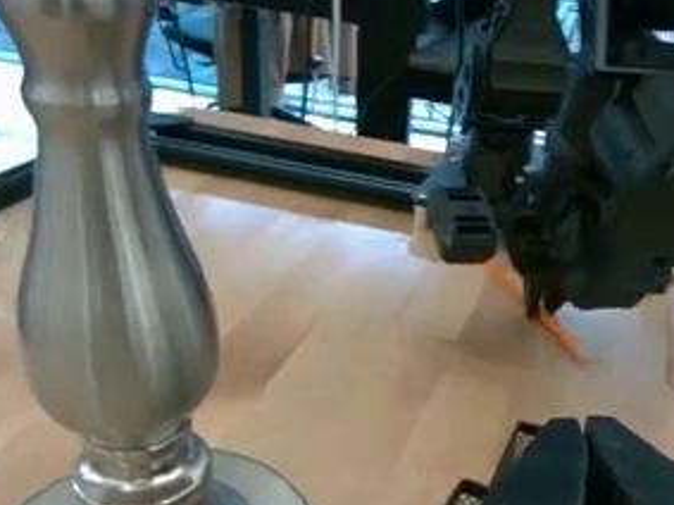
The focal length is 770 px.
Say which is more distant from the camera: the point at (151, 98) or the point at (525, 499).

The point at (151, 98).

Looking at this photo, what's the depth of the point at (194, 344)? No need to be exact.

252 mm.

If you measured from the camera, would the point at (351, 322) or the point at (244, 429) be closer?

The point at (244, 429).

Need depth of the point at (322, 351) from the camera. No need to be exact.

501 mm.

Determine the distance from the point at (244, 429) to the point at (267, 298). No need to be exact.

142 mm.

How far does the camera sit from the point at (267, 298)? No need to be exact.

559 mm.

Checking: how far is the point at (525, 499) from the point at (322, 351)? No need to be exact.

429 mm.

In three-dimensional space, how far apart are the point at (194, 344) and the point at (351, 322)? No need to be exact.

285 mm.

